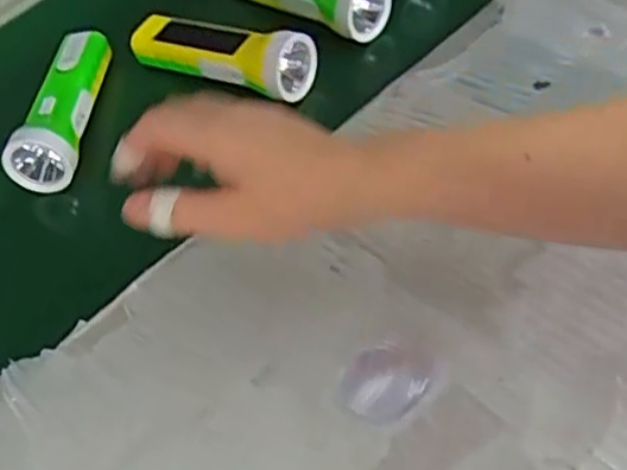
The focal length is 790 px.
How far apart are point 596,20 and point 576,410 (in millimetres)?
323

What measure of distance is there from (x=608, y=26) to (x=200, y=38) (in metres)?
0.310

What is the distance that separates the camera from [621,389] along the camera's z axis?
42.7 centimetres

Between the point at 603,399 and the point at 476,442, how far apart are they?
7.3 cm

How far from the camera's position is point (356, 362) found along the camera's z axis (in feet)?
1.527

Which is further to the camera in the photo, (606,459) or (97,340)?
(97,340)

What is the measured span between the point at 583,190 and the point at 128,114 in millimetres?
373

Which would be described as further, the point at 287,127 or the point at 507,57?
the point at 507,57

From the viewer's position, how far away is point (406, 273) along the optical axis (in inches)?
19.55

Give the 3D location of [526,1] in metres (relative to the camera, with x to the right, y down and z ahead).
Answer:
(0.165, -0.180, 0.616)

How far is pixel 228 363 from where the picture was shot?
469 millimetres

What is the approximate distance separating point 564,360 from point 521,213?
0.333 feet

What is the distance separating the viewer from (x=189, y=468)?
435mm

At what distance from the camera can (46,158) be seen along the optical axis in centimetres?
55.9

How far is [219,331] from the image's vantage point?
0.481 metres

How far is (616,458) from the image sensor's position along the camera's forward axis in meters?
0.401

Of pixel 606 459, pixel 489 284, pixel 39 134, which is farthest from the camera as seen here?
pixel 39 134

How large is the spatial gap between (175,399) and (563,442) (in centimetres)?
21.9

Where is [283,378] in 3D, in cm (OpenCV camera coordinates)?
(-1.8, 8.5, 46.3)

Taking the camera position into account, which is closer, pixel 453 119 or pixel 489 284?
pixel 489 284

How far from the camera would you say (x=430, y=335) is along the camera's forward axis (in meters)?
0.471

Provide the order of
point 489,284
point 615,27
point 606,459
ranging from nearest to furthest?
point 606,459 < point 489,284 < point 615,27

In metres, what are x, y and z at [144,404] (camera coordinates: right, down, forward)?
(-0.100, 0.100, 0.459)
